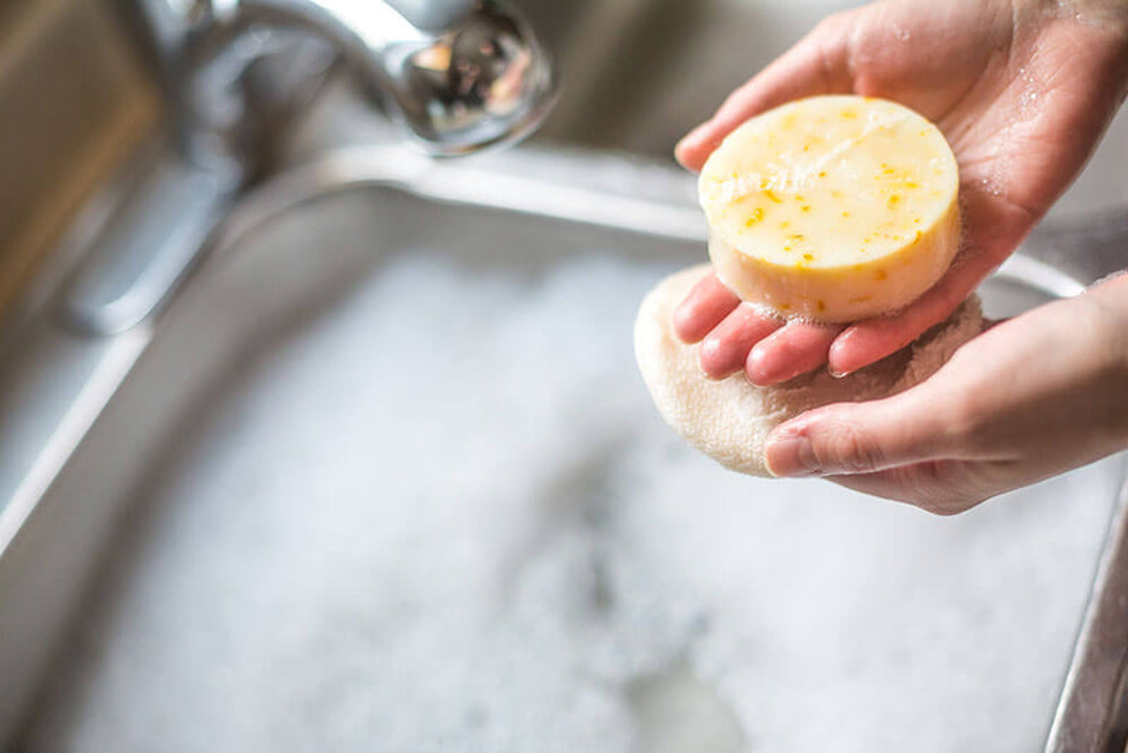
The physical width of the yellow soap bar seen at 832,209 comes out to 0.077 metres.
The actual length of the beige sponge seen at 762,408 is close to 0.111 metres.
